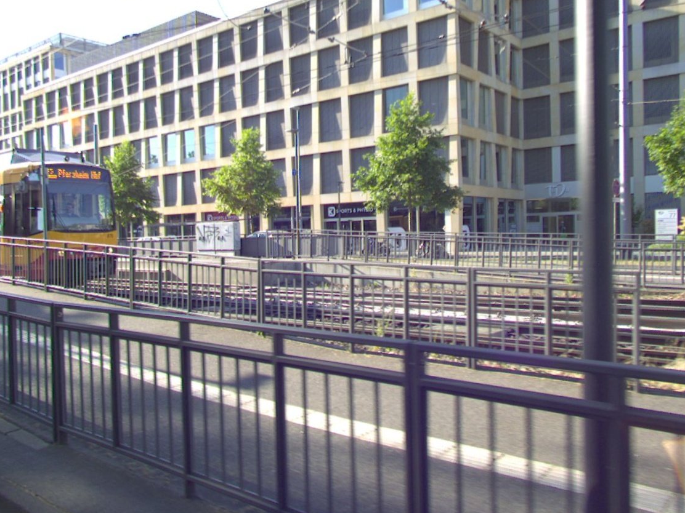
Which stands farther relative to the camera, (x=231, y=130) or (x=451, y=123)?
(x=231, y=130)

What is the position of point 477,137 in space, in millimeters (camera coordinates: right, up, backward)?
(8837, 7627, -41174)

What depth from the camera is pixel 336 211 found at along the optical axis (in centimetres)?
4525

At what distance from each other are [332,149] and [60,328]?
3760 centimetres

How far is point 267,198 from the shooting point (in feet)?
132

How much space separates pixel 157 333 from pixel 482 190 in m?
36.2

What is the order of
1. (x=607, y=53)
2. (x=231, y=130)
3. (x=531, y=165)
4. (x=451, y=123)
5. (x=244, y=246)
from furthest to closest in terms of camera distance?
(x=231, y=130) → (x=531, y=165) → (x=451, y=123) → (x=244, y=246) → (x=607, y=53)

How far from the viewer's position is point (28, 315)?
352 inches

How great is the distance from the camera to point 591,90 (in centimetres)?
211

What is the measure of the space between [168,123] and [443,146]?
32009 millimetres

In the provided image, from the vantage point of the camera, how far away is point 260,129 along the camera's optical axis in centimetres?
4872

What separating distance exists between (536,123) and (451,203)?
17.7m

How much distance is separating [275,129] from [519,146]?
735 inches

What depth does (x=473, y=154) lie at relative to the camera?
41.0 meters

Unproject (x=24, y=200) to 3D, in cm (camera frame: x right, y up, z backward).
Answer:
(-777, 132, -1445)

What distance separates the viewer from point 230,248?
24.2 m

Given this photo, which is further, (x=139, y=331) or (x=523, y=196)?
(x=523, y=196)

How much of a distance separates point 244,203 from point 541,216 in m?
22.5

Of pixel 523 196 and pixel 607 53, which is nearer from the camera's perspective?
pixel 607 53

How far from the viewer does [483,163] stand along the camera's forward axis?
143ft

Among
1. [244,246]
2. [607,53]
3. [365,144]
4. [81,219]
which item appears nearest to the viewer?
[607,53]

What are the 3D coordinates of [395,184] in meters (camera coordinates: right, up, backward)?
(2.74, 3.69, -32.68)

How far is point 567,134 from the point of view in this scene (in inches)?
1803
